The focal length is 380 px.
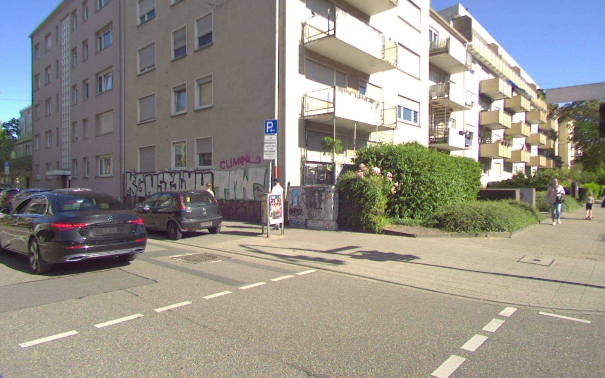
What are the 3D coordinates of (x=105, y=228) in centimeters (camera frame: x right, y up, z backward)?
(-304, -60, -568)

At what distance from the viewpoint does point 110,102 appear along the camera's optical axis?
23613 millimetres

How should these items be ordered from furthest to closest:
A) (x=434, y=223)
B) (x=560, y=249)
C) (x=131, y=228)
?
(x=434, y=223) → (x=560, y=249) → (x=131, y=228)

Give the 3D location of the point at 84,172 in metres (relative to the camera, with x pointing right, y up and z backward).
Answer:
(-16.04, 1.19, -26.96)

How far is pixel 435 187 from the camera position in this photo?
12.6 meters

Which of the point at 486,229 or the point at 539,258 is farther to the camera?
the point at 486,229

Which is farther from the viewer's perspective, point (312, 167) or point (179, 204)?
point (312, 167)

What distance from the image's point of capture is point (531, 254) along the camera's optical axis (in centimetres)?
879

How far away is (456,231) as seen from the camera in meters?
11.0

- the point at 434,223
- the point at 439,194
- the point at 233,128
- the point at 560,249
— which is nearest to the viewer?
the point at 560,249

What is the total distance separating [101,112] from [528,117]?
4712 centimetres

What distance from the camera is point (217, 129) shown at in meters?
16.4

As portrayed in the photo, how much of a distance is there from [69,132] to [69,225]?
27.7 m

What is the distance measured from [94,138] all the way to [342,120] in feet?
62.3

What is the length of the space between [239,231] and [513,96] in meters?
37.0

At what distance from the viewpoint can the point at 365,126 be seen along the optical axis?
53.5 ft

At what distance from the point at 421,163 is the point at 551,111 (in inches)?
2411

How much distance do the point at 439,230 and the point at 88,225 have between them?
30.0 feet

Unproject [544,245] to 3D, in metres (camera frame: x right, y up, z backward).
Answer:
(6.01, -1.37, -9.69)

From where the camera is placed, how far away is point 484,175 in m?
16.9

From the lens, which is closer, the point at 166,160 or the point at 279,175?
the point at 279,175

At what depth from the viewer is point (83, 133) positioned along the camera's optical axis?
2695 centimetres

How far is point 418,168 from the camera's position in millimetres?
12293
